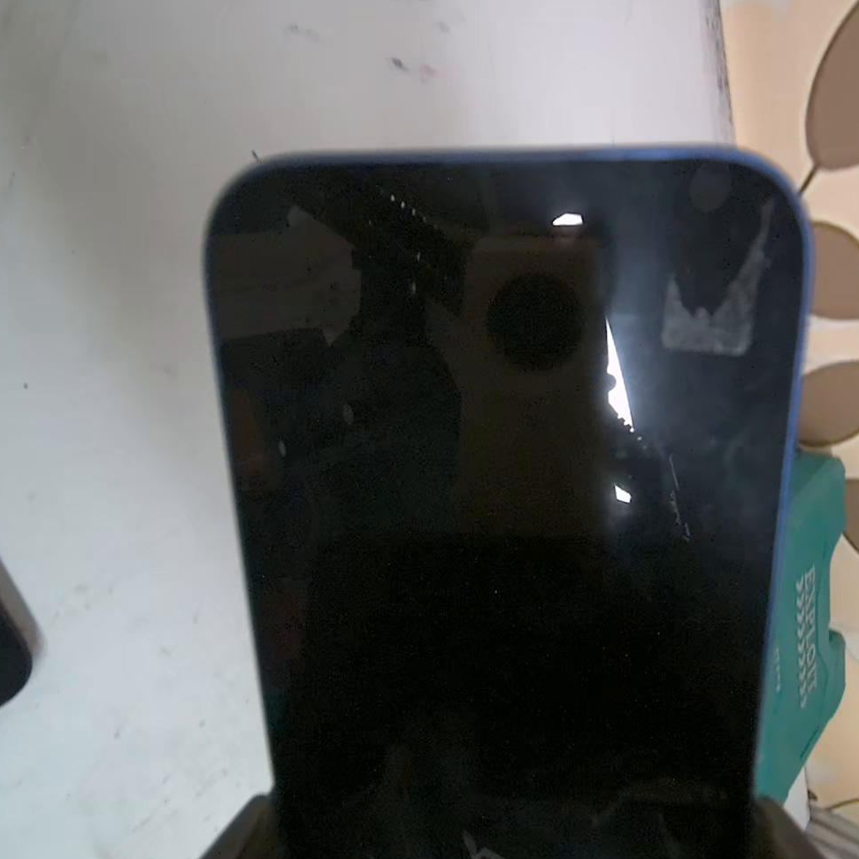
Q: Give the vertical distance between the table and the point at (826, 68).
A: Approx. 5.3 centimetres.
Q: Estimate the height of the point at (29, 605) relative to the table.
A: Approx. 0.0 centimetres.
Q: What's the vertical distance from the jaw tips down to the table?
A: Approx. 16.0 centimetres.
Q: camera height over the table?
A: Approx. 22.1 centimetres.
